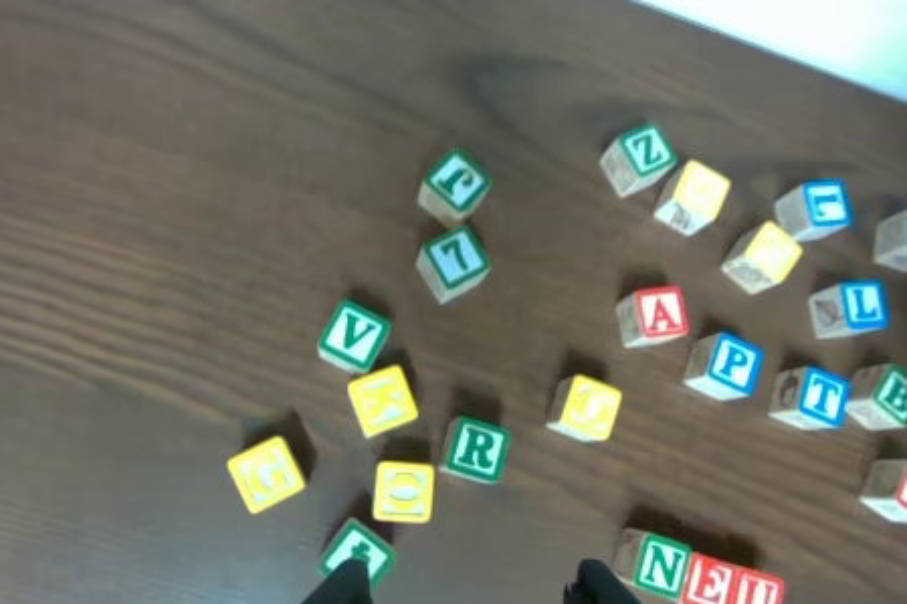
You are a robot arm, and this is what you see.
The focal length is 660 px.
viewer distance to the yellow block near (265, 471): 33 cm.
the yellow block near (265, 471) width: 3 cm.
